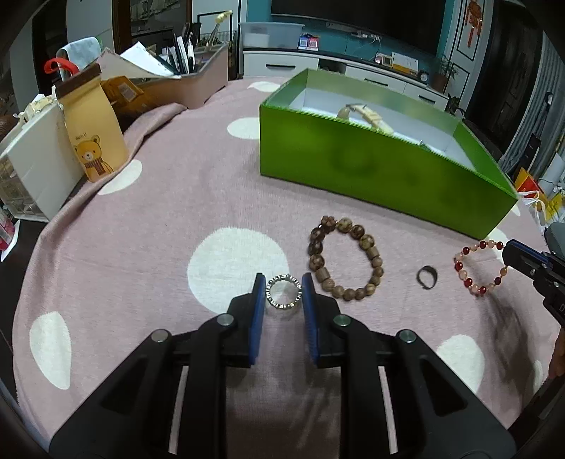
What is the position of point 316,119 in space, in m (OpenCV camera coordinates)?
(0.026, -0.078, 0.149)

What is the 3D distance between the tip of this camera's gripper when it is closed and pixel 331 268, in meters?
0.042

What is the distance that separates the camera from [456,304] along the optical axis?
5.19 inches

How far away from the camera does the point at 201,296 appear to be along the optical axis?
0.429 feet

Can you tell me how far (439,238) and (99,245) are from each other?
1.056ft

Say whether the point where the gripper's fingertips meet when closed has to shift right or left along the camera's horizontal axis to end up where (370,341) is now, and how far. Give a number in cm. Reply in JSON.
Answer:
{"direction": "right", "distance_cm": 3.0}

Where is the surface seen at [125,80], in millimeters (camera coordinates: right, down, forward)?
(-227, -208, 199)

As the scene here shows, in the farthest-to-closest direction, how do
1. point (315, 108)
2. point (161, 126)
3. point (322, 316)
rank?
point (315, 108) > point (161, 126) > point (322, 316)

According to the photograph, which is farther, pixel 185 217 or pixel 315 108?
pixel 315 108

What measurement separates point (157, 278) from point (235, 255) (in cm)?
6.2

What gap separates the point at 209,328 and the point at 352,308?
9.9cm

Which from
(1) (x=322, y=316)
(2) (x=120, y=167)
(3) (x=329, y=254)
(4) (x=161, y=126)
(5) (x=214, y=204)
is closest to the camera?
(1) (x=322, y=316)

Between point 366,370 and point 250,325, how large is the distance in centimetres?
4.5

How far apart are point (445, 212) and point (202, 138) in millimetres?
293

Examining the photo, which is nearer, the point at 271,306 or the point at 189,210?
the point at 271,306

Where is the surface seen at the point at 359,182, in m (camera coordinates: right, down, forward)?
(0.068, -0.037, 0.182)

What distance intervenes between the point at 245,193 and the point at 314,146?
7.3cm

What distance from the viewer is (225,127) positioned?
0.887ft

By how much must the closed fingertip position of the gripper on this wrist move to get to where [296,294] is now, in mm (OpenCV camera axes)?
(9, 10, 2)

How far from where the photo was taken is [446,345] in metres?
0.111

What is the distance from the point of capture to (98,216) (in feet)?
0.530

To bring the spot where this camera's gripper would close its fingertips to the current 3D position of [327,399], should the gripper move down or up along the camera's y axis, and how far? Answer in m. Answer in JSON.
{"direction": "down", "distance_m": 0.068}

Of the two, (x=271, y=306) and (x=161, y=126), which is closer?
(x=271, y=306)

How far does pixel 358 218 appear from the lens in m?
0.184

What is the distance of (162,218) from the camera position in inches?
6.61

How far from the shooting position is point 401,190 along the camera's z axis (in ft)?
0.566

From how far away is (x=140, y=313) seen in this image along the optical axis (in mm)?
116
